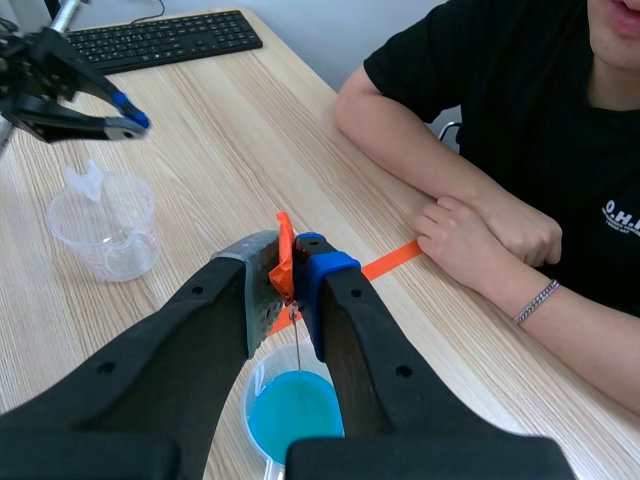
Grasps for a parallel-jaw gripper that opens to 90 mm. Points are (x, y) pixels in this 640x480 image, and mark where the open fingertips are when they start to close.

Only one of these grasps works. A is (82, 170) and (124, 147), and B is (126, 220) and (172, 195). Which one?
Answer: B

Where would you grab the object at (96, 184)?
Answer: [[127, 232], [169, 250]]

